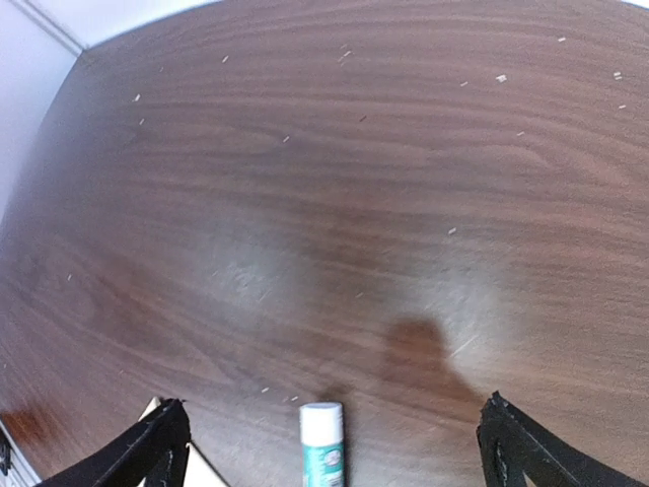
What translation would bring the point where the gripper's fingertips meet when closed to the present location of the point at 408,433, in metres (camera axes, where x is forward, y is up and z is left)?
(0.090, -0.062, -0.046)

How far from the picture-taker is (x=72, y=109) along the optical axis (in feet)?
1.455

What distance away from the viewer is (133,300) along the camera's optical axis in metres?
0.273

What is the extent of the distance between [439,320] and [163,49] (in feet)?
1.557

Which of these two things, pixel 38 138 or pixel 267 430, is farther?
pixel 38 138

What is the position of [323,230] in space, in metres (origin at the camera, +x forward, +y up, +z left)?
(0.237, 0.007, 0.004)

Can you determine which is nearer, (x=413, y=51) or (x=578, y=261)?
(x=578, y=261)

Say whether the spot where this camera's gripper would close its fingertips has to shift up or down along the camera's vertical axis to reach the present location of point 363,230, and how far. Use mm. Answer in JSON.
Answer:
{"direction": "up", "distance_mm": 62}

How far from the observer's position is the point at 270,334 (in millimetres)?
226

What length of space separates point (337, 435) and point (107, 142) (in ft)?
1.358

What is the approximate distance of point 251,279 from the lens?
24.2 centimetres

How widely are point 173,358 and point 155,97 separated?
299mm

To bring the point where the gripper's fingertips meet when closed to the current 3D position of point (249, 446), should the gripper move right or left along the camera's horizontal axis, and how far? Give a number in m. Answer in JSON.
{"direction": "left", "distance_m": 0.057}

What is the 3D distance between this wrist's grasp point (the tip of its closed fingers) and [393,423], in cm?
11.6

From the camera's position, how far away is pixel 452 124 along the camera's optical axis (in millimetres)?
231

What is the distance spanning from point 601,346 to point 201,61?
1.510 ft

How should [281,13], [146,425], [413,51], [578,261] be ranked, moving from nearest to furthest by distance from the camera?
1. [146,425]
2. [578,261]
3. [413,51]
4. [281,13]

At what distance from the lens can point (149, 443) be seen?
6.8cm

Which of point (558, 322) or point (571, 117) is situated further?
point (571, 117)

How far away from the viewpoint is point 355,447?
18.8 cm

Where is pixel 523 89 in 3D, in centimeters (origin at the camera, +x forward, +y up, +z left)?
(22.2, 11.8, -15.2)

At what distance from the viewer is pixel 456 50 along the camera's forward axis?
24.9 centimetres

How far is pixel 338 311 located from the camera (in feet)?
0.713

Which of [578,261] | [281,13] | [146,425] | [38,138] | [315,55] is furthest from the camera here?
[38,138]

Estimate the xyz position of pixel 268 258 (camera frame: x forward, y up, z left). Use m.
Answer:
(0.244, -0.012, 0.044)

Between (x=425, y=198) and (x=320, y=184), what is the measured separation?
0.076 metres

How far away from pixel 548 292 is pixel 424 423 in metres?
0.110
